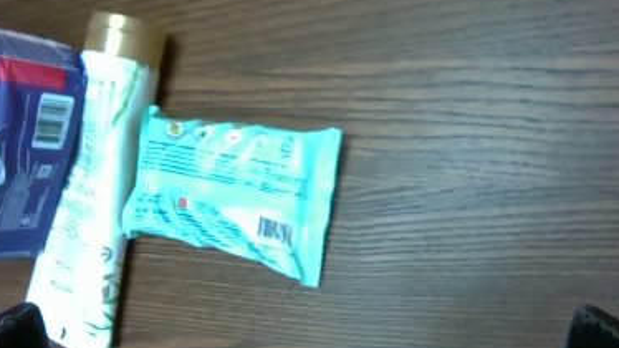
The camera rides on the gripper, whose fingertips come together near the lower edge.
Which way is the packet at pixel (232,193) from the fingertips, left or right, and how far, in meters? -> The left-right offset of the packet at pixel (232,193) with respect to the end effector is 0.041 m to the left.
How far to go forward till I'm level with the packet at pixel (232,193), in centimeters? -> Along the tool axis, the packet at pixel (232,193) sits beyond the tool tip by 19.3 cm.
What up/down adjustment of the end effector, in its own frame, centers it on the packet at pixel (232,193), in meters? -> In the end effector's frame, the vertical correction needed to align with the packet at pixel (232,193) is 0.084 m down.
